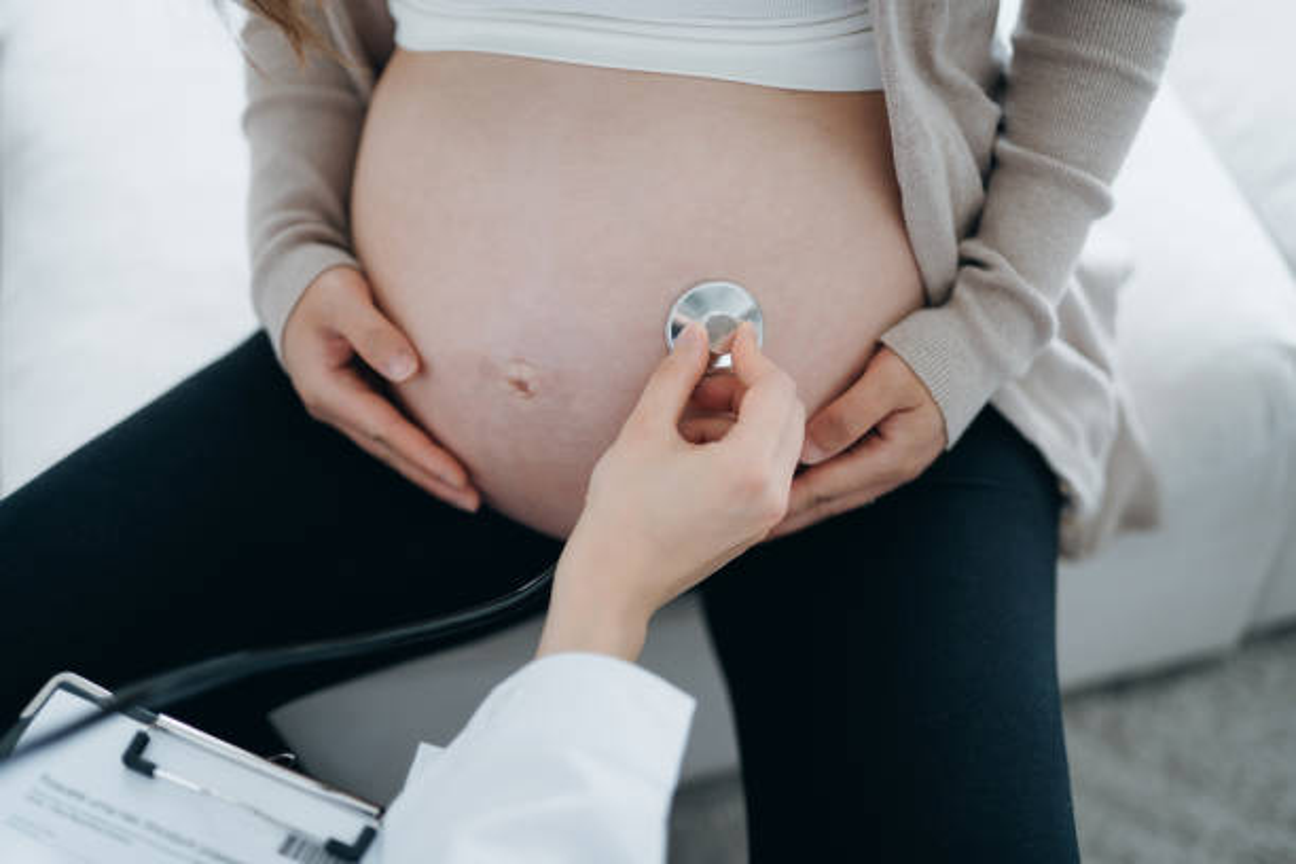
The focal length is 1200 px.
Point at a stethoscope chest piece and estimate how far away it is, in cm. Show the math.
Location: (716, 316)
Opposite edges: (668, 316), (763, 320)
Size in pixels = √((763 - 668)² + (320 - 316)²) = 95 px
True size ≈ 4.5 cm
Depth = focal length × true size / size in pixels = 1200 × 4.5 / 95 = 56.8 cm
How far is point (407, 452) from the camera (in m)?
0.61
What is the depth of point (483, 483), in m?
0.63
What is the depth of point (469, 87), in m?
0.61
